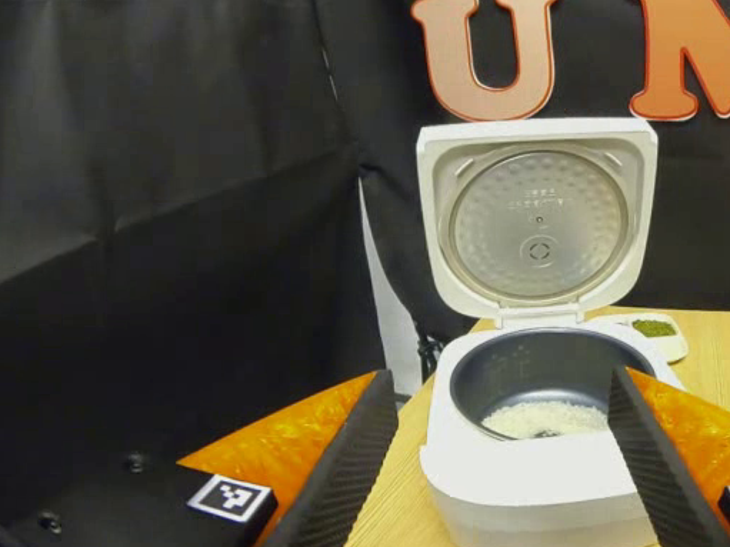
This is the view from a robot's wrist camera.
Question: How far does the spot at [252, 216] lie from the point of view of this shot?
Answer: 85.8 centimetres

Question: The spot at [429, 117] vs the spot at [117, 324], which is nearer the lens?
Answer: the spot at [117, 324]

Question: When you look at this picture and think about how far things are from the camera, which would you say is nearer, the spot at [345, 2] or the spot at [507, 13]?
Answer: the spot at [507, 13]

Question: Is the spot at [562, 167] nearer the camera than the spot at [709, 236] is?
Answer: yes

